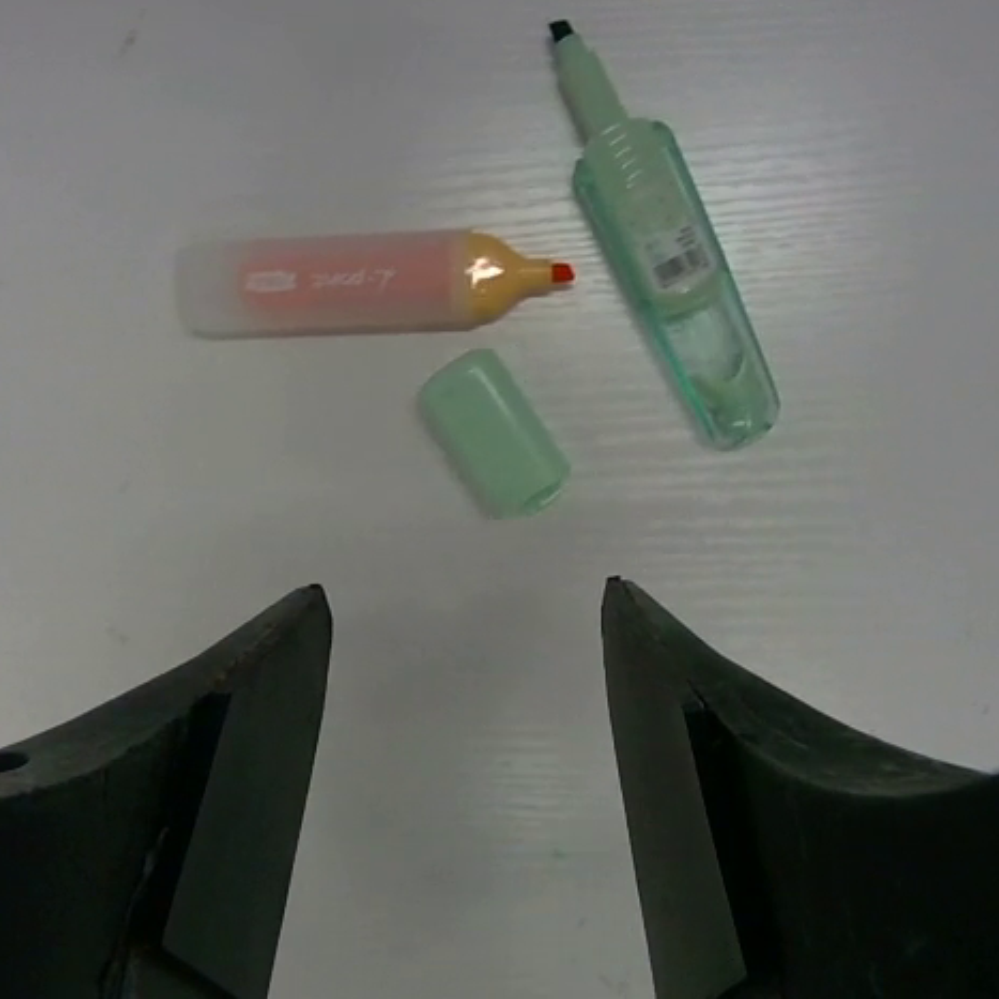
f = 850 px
For my lab report, what is the width of the orange highlighter at pixel column 443, row 281, in centimetres? Use a full sentence. The real-world width of the orange highlighter at pixel column 443, row 281 is close to 2.5cm.
How wide do my fingers need to spread to hold the pale green marker at pixel column 634, row 187, in centimetres? Use a full sentence. A grasp on the pale green marker at pixel column 634, row 187 requires a jaw opening of about 2.7cm.
what length is the orange highlighter at pixel column 443, row 281
Give it in centimetres. Use a full sentence. The maximum extent of the orange highlighter at pixel column 443, row 281 is roughly 10.8cm.
Checking: how far is the orange highlighter at pixel column 443, row 281 from my camera right now, in centimetres? Use a full sentence. The orange highlighter at pixel column 443, row 281 is at a depth of 22.2cm.
The pale green marker at pixel column 634, row 187 length, in centimetres? Use a full sentence. The physical length of the pale green marker at pixel column 634, row 187 comes to roughly 11.7cm.
